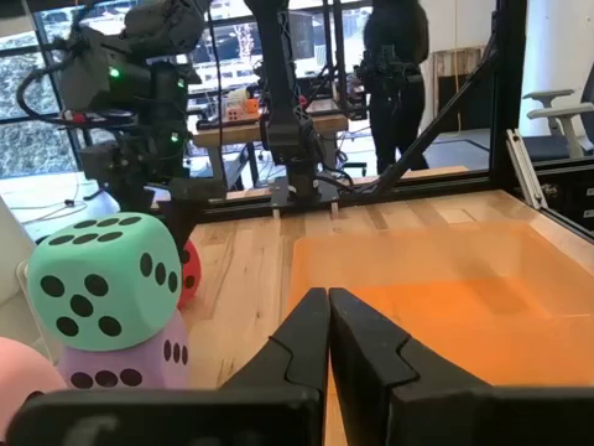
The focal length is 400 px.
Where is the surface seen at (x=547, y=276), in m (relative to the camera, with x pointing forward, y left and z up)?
(0.390, -0.245, -0.053)

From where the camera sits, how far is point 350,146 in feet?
13.12

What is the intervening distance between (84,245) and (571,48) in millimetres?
3548

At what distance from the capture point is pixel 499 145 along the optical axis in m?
0.70

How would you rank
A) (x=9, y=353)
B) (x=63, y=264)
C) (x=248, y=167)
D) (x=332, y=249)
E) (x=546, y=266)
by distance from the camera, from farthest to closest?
(x=248, y=167)
(x=332, y=249)
(x=546, y=266)
(x=63, y=264)
(x=9, y=353)

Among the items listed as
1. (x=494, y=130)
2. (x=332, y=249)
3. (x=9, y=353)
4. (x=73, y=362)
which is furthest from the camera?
(x=494, y=130)

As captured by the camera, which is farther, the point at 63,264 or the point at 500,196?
the point at 500,196

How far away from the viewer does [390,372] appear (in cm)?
6.2

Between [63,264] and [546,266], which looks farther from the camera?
[546,266]

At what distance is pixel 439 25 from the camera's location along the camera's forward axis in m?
4.10

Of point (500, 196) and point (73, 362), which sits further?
point (500, 196)

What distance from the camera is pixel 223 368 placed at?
375mm

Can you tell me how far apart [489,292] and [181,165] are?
365 millimetres

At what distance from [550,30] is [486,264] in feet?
10.79

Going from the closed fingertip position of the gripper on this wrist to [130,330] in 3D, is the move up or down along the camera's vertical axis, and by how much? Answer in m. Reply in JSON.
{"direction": "down", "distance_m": 0.054}

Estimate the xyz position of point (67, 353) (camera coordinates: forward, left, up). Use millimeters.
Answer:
(296, 172, -98)

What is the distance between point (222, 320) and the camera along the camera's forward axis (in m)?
0.45

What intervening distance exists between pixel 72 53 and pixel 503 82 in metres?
0.63

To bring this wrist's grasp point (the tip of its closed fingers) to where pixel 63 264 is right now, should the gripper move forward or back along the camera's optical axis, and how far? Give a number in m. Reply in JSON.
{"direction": "forward", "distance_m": 0.150}

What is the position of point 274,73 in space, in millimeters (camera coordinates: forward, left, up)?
(645, 37, 239)

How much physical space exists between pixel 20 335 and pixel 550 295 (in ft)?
1.65

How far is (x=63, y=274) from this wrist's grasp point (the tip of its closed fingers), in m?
0.22

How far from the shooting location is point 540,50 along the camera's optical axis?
2.97 meters

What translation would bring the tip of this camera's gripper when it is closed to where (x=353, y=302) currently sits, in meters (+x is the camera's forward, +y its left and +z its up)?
(-0.019, -0.003, 0.002)

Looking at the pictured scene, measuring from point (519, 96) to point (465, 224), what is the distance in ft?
1.16

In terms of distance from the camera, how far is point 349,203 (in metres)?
0.74

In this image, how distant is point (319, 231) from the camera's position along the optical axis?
0.65 m
